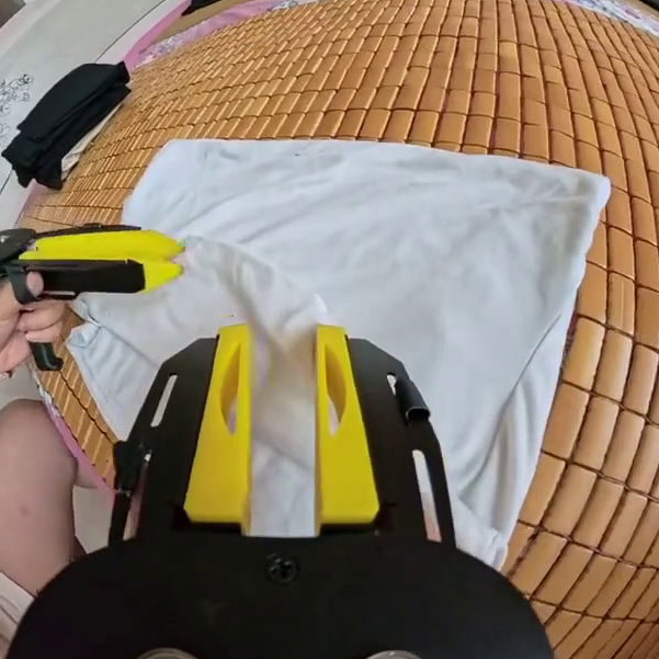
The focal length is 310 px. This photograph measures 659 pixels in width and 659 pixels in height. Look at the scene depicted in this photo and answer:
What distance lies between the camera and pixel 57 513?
269mm

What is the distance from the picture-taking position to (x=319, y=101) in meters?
0.275

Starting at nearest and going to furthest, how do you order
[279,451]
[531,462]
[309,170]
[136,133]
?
[531,462] → [279,451] → [309,170] → [136,133]

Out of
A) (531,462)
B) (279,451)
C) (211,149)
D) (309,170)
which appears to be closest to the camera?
(531,462)

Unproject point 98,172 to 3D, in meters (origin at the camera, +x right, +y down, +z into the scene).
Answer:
(-0.429, -0.304, 0.434)

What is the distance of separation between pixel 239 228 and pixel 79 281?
0.136m

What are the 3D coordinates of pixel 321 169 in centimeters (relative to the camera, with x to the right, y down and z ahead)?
(-0.4, -13.5, 24.1)

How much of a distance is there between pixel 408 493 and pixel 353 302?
0.142m

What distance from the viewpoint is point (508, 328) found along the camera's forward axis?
152mm

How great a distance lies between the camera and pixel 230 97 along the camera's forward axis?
33.9cm

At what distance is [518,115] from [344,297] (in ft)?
0.711

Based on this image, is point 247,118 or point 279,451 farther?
point 247,118

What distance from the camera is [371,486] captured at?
0.065 metres

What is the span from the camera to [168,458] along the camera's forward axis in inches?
2.50

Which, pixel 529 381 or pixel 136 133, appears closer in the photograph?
pixel 529 381

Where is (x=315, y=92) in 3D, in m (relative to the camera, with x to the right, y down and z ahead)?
(-0.008, -0.260, 0.283)

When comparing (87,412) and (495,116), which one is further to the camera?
(87,412)

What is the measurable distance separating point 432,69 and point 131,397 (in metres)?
0.432

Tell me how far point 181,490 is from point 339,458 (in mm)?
38

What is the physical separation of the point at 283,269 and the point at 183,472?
0.582 ft

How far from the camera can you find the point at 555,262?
14.8cm

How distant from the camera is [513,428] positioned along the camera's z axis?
13.5 centimetres

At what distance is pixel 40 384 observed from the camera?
0.316m
